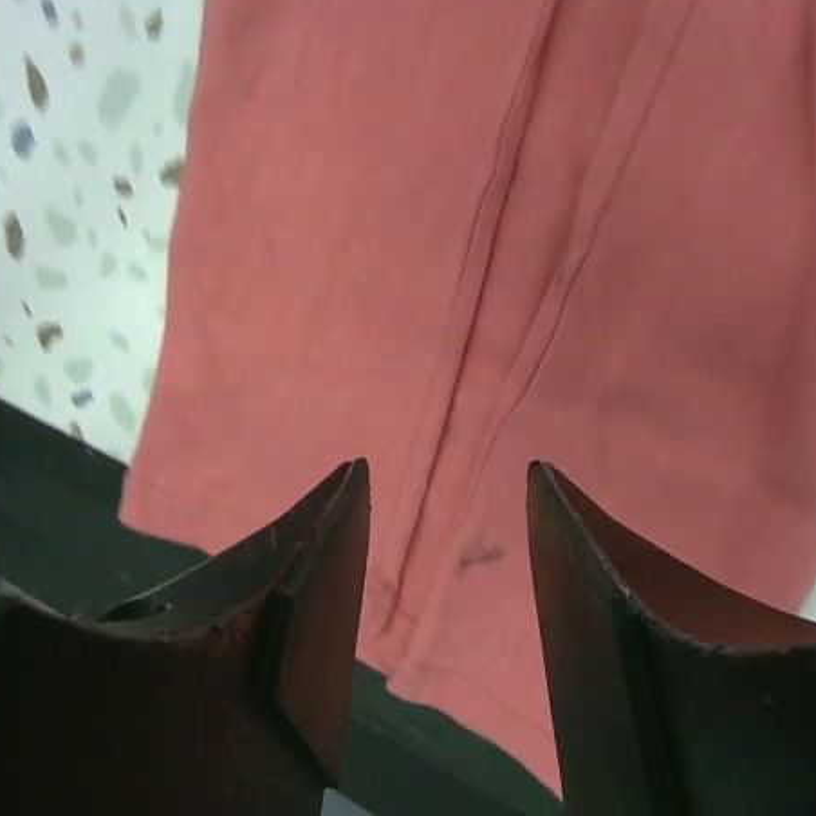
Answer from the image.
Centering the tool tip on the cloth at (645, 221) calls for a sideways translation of 5.8 centimeters to the right.
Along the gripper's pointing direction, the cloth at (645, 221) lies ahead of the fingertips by 9.2 centimeters.
